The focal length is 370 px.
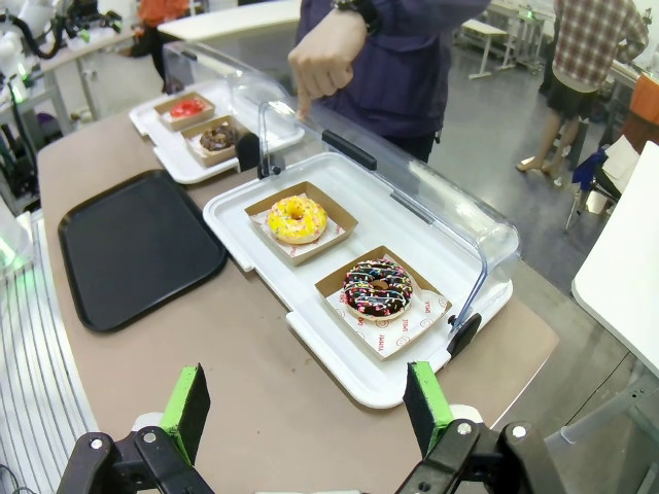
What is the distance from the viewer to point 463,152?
2.402m

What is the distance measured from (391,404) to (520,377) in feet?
0.643

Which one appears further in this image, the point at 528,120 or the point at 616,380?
the point at 528,120

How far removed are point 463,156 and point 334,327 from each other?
221.9 cm

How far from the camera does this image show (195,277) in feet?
1.766

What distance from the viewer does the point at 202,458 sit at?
362mm

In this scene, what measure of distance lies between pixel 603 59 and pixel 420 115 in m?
1.720

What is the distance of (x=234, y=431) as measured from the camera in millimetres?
388

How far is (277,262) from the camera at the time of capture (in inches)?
22.02

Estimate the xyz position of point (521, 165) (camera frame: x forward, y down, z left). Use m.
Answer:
(2.301, -0.620, -1.329)

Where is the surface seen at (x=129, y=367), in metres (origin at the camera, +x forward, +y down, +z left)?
(0.431, 0.151, 0.267)

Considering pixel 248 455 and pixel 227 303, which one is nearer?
pixel 248 455

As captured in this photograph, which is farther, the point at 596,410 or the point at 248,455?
the point at 596,410

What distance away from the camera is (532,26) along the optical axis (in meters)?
3.640

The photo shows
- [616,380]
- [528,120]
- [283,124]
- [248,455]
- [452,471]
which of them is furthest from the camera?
[528,120]

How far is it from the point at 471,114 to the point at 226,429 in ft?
10.289

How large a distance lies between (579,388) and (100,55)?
6666 millimetres

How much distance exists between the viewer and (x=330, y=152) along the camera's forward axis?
72.5 cm

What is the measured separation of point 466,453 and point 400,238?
534 mm

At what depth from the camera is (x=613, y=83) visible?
273.9 centimetres

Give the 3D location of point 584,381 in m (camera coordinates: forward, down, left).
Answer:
(1.250, 0.535, -1.074)

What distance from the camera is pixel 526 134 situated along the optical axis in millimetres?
2710

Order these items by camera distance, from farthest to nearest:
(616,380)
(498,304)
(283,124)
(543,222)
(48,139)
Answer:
(48,139)
(543,222)
(616,380)
(283,124)
(498,304)
